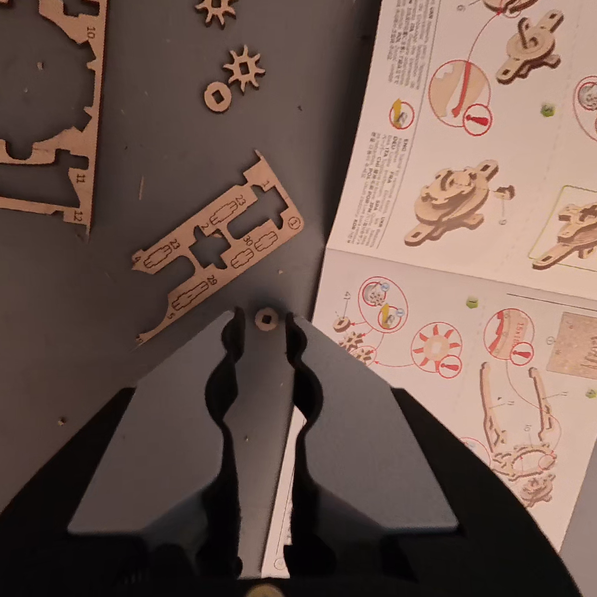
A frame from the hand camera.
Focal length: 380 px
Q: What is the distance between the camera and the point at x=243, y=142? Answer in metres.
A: 0.153 metres.
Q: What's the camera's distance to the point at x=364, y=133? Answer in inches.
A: 5.6 inches.
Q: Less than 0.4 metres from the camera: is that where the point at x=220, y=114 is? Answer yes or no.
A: Yes.
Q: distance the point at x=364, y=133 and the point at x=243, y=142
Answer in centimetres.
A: 4.5 centimetres.
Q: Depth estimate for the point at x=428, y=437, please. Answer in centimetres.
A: 8.0 centimetres.
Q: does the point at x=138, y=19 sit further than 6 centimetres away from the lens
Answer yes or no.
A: Yes.
